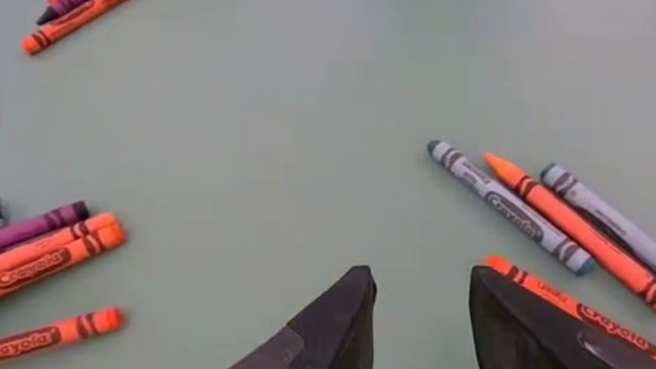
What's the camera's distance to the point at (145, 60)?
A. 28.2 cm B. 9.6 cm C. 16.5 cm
A
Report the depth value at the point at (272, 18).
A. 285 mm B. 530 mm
A
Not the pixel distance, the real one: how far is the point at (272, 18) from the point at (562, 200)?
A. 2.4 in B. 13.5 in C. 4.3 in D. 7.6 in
D
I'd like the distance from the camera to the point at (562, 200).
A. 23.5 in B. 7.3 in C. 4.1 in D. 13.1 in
B
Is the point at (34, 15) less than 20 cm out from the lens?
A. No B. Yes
A
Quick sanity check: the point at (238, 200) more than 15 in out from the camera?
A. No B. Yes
A
